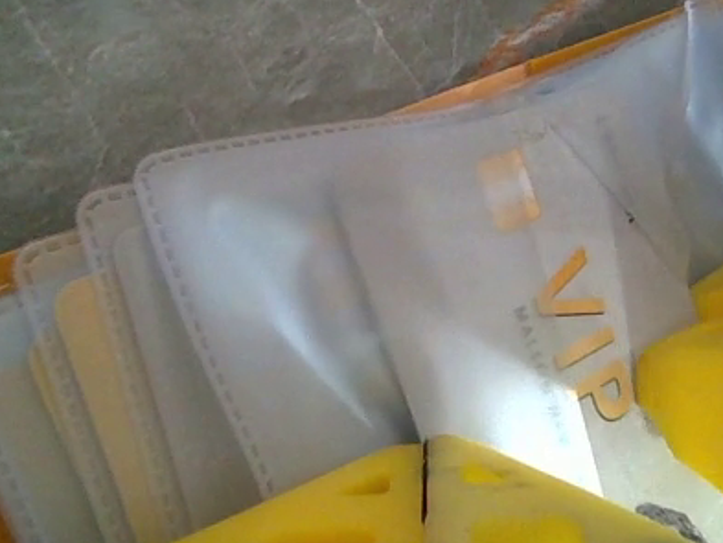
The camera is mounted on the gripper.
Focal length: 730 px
### Tell me how far into the scene the spot at pixel <591, 34> sits, measured from the camera. Use cm.
12.6 centimeters

### Tell me how far into the scene the spot at pixel <571, 208> sits, measured from the camera. Use cm.
11.1 centimeters

### Tell me how far into the scene the spot at pixel <436, 21> sits, measured from the camera. Use cm.
11.2 centimeters

### Tell me how far into the scene the spot at pixel <280, 531> sits, measured from the camera. Use cm.
7.4 centimeters

